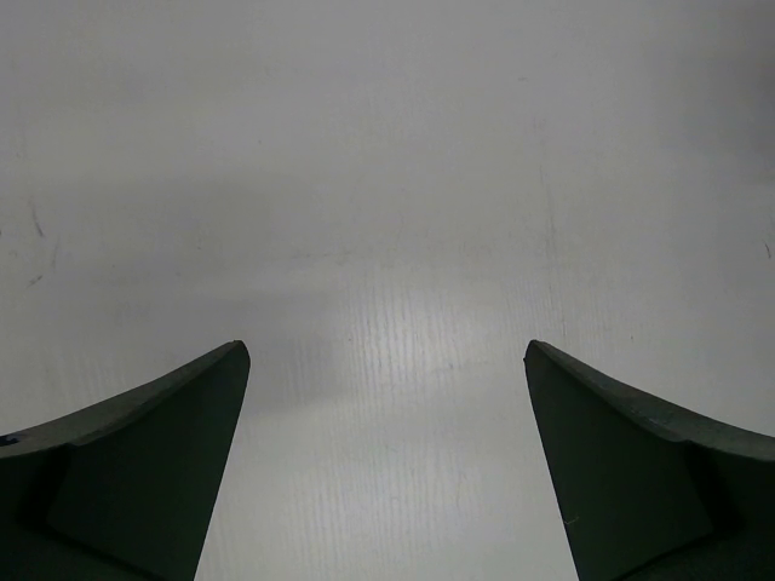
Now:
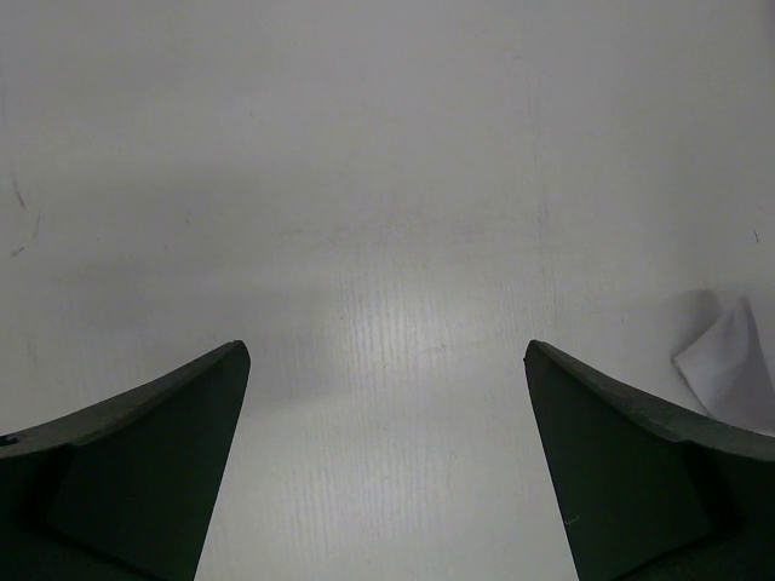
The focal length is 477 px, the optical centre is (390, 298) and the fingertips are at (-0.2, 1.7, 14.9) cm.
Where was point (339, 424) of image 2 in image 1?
[348, 444]
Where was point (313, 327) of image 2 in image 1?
[321, 348]
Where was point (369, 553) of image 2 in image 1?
[379, 574]
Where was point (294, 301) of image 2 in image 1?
[303, 322]
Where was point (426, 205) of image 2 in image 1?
[433, 227]
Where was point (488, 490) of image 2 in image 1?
[498, 511]
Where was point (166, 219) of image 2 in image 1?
[176, 243]
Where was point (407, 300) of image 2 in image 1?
[415, 322]
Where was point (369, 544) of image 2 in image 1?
[379, 564]
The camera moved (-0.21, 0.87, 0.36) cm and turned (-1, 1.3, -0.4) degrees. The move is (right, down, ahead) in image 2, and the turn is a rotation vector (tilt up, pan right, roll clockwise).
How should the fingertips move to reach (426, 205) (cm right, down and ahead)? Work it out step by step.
Match in image 1: (433, 227)
Lens distortion: small
With the camera's turn undone = (433, 227) rotated by (1, -1.3, 0.4) degrees = (423, 219)
Shift in y = 219 - 205 = 14 px
Pixels from centre = 219 - 298 = -79 px
Depth = (focal length * move down - pixels from centre * move ahead) / shift = (477 * 0.87 - (-79) * 0.36) / 14 = (414.99 - (-28.44)) / 14 = 443.43 / 14 = 31.7 cm
Right of the camera = (x - centre x) * depth / focal length = (426 - 390) * 31.7 / 477 = 2.4 cm
Down from the camera = (y - centre y) * depth / focal length = (205 - 298) * 31.7 / 477 = -6.2 cm
From the fingertips = (right, down, depth) - fingertips = (2.4, -6.2, 31.7) - (-0.2, 1.7, 14.9) = (2.6, -7.9, 16.8) cm
Between the fingers? no
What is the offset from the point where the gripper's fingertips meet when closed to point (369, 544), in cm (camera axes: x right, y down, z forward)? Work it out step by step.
Match in image 1: (379, 564)
Lens distortion: small
With the camera's turn undone = (379, 564) rotated by (1, -1.3, 0.4) degrees = (367, 553)
Shift in y = 553 - 544 = 9 px, too small to triangulate
Depth ≈ 30.8 cm
Right of the camera = (x - centre x) * depth / focal length = (369 - 390) * 30.8 / 477 = -1.4 cm
Down from the camera = (y - centre y) * depth / focal length = (544 - 298) * 30.8 / 477 = 15.9 cm
From the fingertips = (right, down, depth) - fingertips = (-1.4, 15.9, 30.8) - (-0.2, 1.7, 14.9) = (-1.2, 14.2, 15.9) cm
Between the fingers? no
